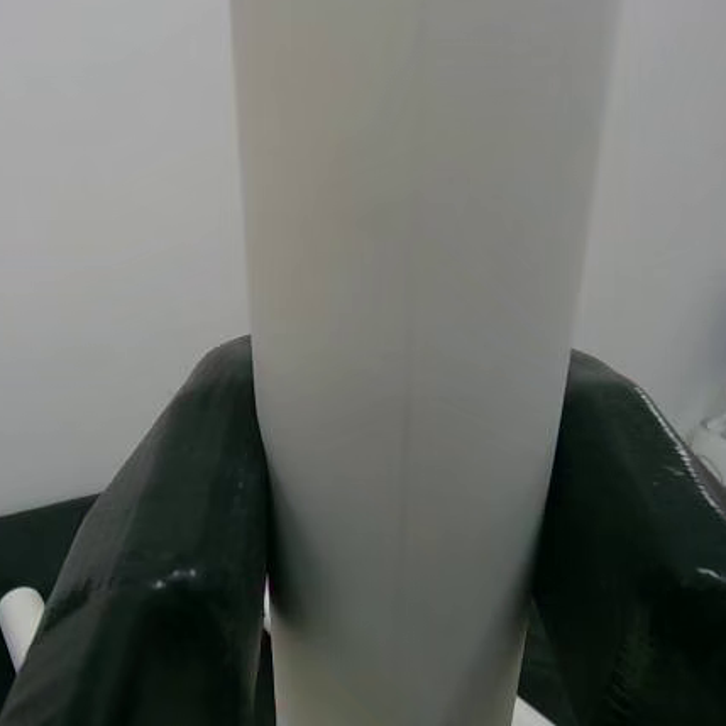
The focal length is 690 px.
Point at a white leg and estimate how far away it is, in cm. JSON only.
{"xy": [420, 53], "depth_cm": 5.4}
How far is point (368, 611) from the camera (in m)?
0.07
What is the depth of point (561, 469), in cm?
7.1
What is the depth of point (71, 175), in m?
0.50
